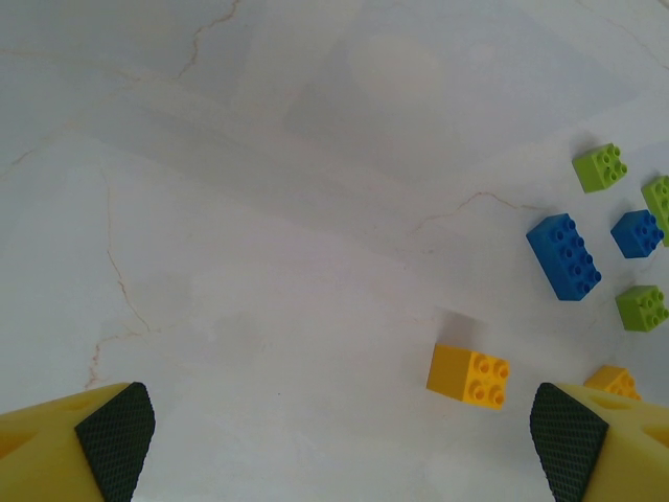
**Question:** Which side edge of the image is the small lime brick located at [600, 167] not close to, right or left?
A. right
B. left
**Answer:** B

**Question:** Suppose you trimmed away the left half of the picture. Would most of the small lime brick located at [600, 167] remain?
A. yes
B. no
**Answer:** A

